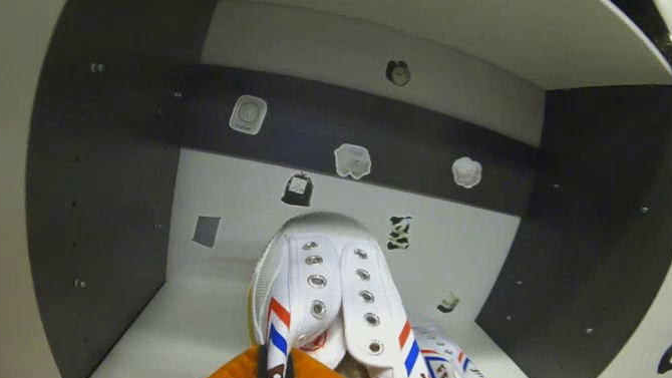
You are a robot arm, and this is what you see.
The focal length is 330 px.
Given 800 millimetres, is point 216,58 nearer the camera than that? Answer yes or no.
Yes.
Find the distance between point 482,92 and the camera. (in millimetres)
438 millimetres.
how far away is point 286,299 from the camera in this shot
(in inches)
5.8 inches.
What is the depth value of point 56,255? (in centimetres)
11.8 centimetres.
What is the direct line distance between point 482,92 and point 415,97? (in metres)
0.119 metres.
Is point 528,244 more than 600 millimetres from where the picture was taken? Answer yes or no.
No.
